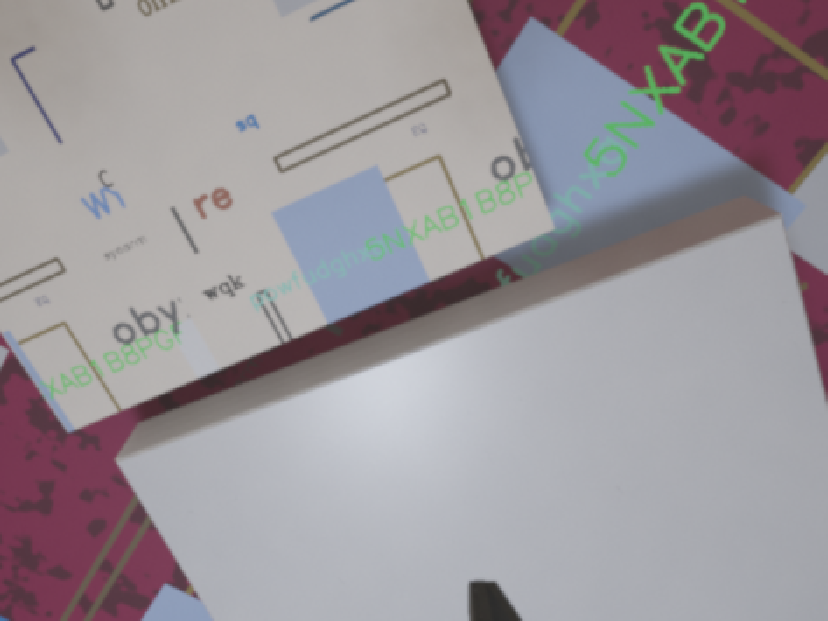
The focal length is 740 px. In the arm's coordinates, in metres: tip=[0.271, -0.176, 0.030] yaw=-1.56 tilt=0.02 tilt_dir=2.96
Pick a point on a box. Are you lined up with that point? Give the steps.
Box: pixel (526, 450)
Going straight down, the gripper lands at: (292, 323)
Offset right in the image ≈ 0.067 m
Offset up in the image ≈ -0.033 m
Image right, in the arm's axes = (cos(yaw), sin(yaw)) = (cos(-1.56), sin(-1.56)) = (0.011, -1.000)
Image up, in the arm's axes = (-sin(yaw), cos(yaw)) = (1.000, 0.011)
Move = offset right · image right + offset up · image up = 0.067 · (0.011, -1.000) + (-0.033) · (1.000, 0.011) = (-0.032, -0.067) m
Goal = tip + move = (0.271, -0.176) + (-0.032, -0.067) = (0.239, -0.243) m
Length of the move = √((-0.032)² + (-0.067)²) = 0.074 m
Lined up (within 0.02 m)? 0.074 ≥ 0.02, so no
